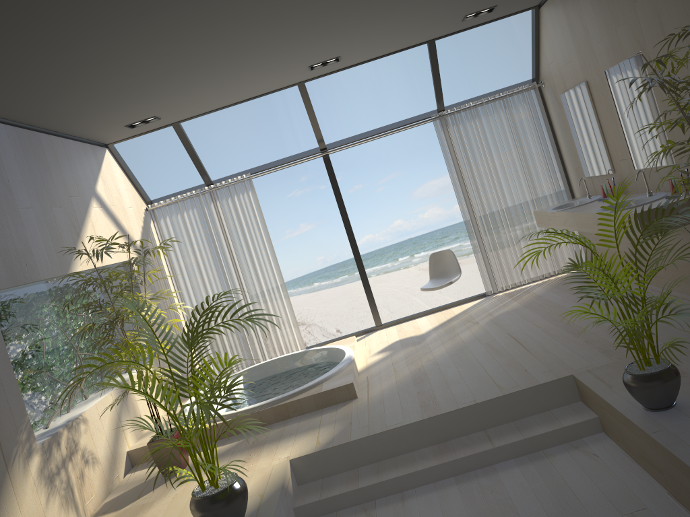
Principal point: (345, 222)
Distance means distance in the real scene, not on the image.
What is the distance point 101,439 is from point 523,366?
9.93ft

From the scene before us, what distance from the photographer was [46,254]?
4328 millimetres

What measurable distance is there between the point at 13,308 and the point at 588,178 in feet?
17.1

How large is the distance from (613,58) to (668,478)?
334cm

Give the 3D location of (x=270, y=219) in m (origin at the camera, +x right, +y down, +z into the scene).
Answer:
(-2.08, -0.10, 16.67)

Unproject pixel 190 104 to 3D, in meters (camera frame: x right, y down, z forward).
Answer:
(-1.43, -1.10, 5.50)

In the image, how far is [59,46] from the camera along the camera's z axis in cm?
338

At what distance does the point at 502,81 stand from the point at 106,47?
14.0 meters

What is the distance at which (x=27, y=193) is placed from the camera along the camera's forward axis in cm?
432

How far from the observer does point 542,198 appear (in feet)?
21.4

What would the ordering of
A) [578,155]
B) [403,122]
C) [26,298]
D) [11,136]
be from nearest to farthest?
[26,298], [11,136], [578,155], [403,122]

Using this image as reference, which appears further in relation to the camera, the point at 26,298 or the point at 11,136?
the point at 11,136

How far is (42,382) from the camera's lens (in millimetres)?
3890

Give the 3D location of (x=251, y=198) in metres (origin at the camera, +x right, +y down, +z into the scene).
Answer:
(-1.03, -0.26, 6.58)

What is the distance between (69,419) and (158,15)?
2.72 metres

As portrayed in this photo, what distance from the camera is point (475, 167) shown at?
654 centimetres

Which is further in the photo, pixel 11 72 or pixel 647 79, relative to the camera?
pixel 11 72

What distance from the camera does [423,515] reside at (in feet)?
10.2

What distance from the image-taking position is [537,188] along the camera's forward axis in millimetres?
6518

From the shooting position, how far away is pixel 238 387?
574 cm

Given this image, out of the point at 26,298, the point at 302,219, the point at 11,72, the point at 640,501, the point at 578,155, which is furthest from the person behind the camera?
the point at 302,219

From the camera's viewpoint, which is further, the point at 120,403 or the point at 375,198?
the point at 375,198

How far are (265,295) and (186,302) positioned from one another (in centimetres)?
89
